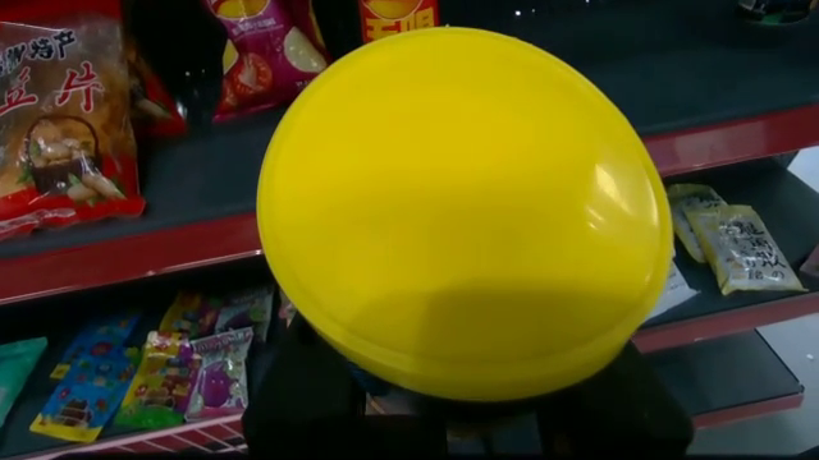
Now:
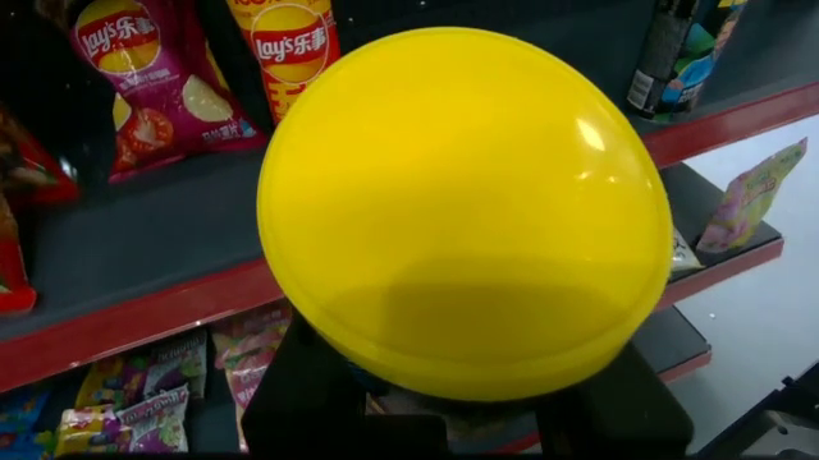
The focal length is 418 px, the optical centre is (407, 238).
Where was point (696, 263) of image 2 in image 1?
[798, 286]
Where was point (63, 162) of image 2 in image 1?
[177, 101]
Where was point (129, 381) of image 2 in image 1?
[204, 317]
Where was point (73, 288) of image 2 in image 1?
[174, 202]
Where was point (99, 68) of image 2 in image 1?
[217, 14]
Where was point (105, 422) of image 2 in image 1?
[181, 348]
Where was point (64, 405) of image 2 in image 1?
[151, 327]
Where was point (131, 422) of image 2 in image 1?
[202, 351]
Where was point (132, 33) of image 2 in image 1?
out of view
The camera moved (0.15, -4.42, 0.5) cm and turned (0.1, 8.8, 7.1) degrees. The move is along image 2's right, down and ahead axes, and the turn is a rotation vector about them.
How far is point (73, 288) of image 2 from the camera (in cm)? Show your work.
Match in image 1: (174, 202)
Lens distortion: small
Without the rotation = (174, 202) rotated by (-0.1, -8.8, -7.1) degrees = (78, 235)
Disparity in y = 235 - 288 = -53 px
Pixels from centre = 235 - 238 = -3 px
Depth = (focal length * move down - pixels from centre * move ahead) / disparity = (418 * (-4.42) - (-3) * 0.5) / (-53) = (-1847.56 - (-1.5)) / (-53) = -1846.06 / (-53) = 34.8 cm
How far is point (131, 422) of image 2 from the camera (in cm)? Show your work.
Match in image 1: (202, 351)
Lens distortion: small
Without the rotation = (202, 351) rotated by (-0.1, -8.8, -7.1) degrees = (133, 393)
Disparity in y = 393 - 422 = -29 px
Pixels from centre = 393 - 238 = 155 px
Depth = (focal length * move down - pixels from centre * move ahead) / disparity = (418 * (-4.42) - 155 * 0.5) / (-29) = (-1847.56 - 77.5) / (-29) = -1925.06 / (-29) = 66.4 cm
